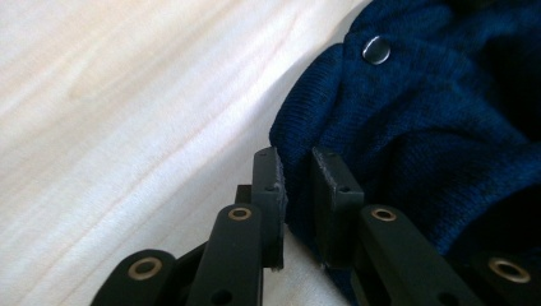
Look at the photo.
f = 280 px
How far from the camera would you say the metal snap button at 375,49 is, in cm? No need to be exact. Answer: 12
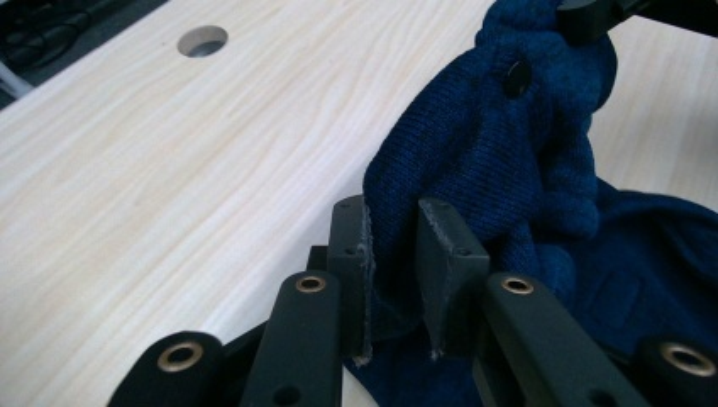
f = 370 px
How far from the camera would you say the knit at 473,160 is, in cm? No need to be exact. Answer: 10
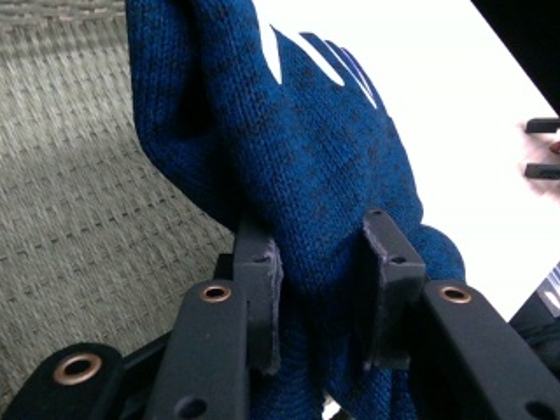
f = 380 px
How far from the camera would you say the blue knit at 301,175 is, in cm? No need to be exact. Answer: 9
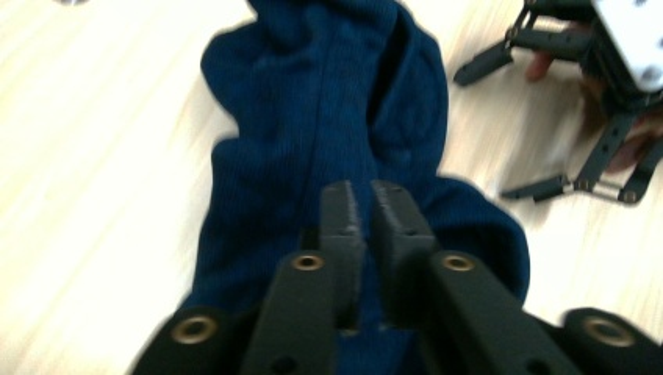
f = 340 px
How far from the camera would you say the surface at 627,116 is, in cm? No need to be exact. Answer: 19
